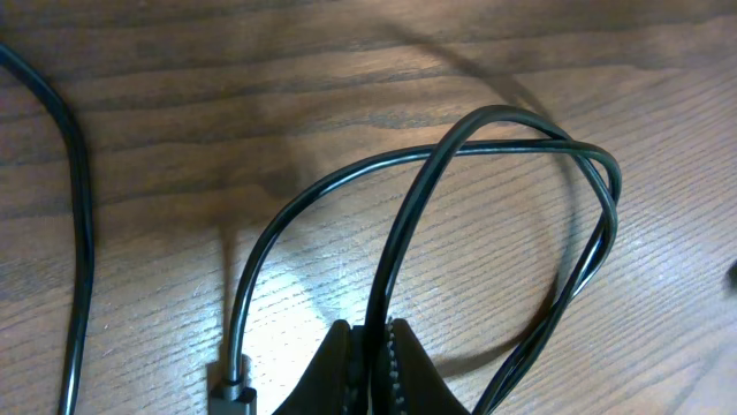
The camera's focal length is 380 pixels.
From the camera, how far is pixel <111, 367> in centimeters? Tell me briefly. 11.6cm or so.
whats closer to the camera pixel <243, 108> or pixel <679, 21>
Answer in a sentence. It looks like pixel <243, 108> is nearer.
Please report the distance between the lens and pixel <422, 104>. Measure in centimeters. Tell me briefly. Close to 14.0cm.
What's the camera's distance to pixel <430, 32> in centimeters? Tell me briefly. Approximately 13.7cm.
